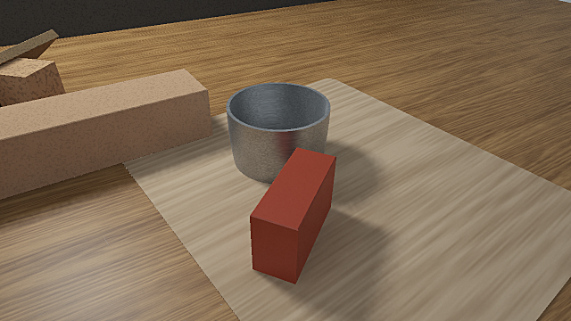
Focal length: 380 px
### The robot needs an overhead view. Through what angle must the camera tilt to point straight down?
approx. 54°

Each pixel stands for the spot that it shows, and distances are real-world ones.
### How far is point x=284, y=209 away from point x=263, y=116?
approx. 19.8 centimeters

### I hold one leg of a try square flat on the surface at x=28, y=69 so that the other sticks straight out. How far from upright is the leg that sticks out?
approx. 1°

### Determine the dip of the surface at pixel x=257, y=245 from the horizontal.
approx. 90°

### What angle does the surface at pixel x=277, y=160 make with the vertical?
approx. 3°

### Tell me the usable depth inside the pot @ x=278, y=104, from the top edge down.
approx. 6.0 centimeters

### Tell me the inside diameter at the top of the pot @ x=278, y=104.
approx. 9.9 centimeters

